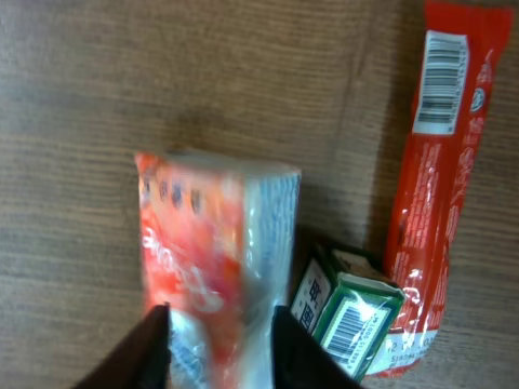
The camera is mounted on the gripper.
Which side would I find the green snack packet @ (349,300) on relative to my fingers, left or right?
Right.
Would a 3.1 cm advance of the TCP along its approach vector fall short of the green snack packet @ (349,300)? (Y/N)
N.
